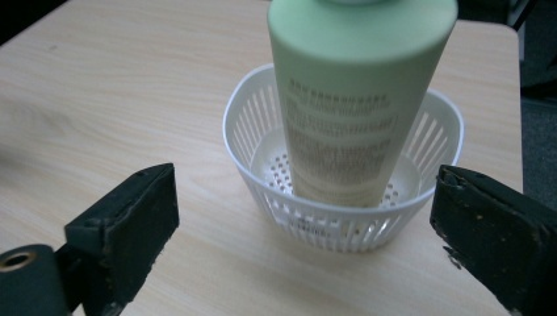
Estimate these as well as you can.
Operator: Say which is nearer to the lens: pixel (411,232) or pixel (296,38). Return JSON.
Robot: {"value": "pixel (296,38)"}
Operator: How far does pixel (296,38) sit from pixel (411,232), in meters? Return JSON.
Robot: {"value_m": 0.205}
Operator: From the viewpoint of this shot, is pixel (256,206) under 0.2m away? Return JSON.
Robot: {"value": false}
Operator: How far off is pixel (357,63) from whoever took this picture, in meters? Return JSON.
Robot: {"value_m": 0.107}
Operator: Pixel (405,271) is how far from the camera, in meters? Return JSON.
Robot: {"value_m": 0.230}
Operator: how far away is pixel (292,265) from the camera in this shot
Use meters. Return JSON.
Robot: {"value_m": 0.242}
